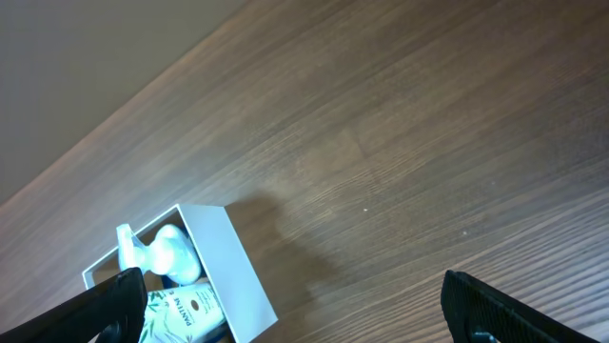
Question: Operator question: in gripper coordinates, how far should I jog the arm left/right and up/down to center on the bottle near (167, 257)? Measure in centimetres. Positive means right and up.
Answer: -15.5, -16.6

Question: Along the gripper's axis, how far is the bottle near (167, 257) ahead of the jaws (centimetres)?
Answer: 20.6

